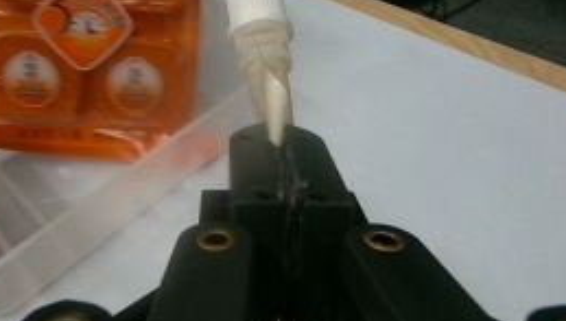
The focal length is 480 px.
[request] How far away does point [350, 260] sit from the point where this was shot?
[reply] 7.4 cm
[request] depth of point [477, 20]
[reply] 155.3 cm
[request] Find the depth of point [414, 151].
[reply] 33.2 cm
[request] From this vantage point, how far off is point [46, 258]?
[reply] 24.8 cm
